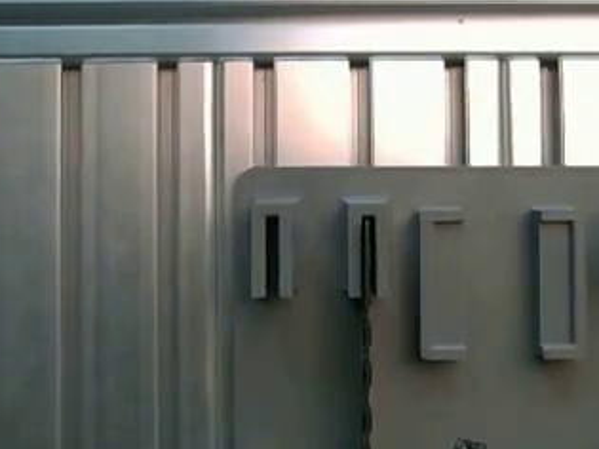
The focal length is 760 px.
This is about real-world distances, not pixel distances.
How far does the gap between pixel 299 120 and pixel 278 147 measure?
0.046 ft

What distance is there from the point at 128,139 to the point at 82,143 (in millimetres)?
19

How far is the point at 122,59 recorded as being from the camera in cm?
31.1

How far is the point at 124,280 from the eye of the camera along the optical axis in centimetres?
31.2

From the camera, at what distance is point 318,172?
11.90 inches

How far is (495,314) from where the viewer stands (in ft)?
0.990

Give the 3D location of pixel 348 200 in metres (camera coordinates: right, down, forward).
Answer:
(0.019, -0.009, 0.291)

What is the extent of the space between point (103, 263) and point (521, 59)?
0.628 feet

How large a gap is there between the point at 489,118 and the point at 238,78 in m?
0.105

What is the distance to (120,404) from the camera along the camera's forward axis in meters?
0.313

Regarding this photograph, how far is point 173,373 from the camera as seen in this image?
12.30 inches

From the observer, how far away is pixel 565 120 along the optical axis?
30.6 centimetres

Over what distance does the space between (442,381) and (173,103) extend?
0.513ft

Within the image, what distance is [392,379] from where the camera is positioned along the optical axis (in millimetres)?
304

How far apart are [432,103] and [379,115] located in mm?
23

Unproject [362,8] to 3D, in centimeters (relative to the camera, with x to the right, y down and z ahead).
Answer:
(2.6, -9.0, 30.7)

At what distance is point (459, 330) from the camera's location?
297 millimetres

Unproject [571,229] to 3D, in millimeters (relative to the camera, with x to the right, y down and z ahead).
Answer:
(107, 2, 292)
